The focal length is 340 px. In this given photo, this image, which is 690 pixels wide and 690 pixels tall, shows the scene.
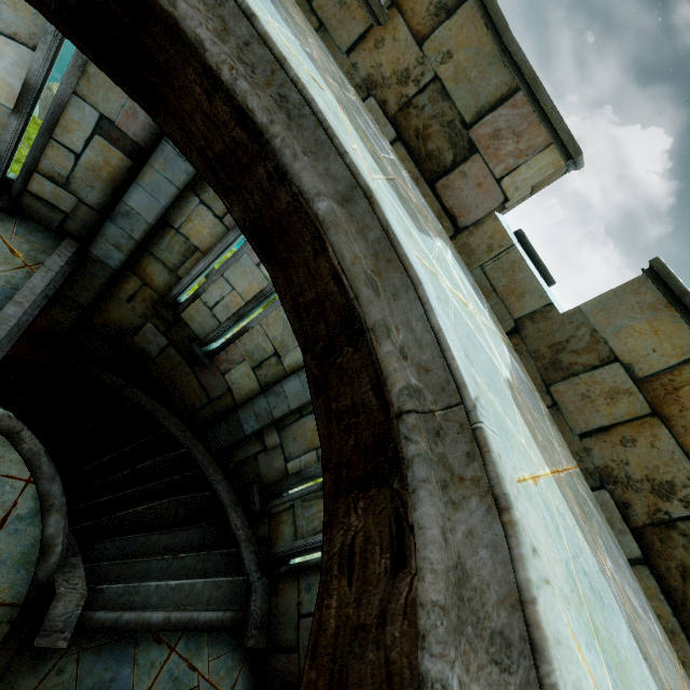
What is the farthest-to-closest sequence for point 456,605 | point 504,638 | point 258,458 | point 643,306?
1. point 258,458
2. point 643,306
3. point 456,605
4. point 504,638

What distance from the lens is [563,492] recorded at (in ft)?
6.46

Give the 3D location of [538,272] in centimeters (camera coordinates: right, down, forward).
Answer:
(226, -85, 403)

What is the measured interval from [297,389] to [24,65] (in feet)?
15.6

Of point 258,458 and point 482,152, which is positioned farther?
point 258,458

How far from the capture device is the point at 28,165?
4.33 meters

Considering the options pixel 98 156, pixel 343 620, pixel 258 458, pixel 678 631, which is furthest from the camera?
pixel 258 458

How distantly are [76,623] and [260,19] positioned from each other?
5001 mm

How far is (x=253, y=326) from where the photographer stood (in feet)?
17.9

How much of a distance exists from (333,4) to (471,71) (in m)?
1.52

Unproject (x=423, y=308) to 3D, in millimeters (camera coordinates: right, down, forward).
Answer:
(318, -147, 1402)

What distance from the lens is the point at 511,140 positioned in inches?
141

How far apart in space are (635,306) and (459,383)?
3.01 m

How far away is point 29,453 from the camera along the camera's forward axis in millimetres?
3697

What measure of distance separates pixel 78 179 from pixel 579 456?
666cm

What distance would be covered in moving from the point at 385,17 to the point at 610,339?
3785 mm

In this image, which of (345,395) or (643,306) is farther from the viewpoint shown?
(643,306)

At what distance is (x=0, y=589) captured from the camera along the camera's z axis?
312cm

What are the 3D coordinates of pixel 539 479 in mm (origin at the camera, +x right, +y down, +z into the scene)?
(935, 645, 1658)

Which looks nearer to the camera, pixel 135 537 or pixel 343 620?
pixel 343 620

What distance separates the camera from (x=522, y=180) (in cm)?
364

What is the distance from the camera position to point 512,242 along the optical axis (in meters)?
3.76

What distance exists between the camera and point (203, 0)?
143 cm
